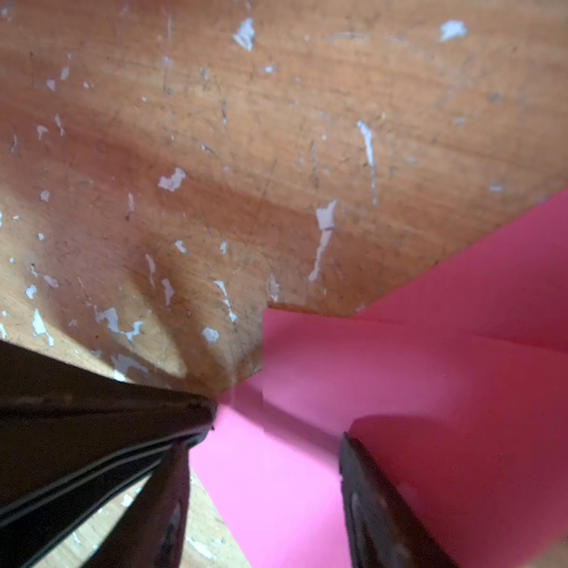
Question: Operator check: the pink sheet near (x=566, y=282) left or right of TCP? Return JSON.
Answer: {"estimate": "right"}

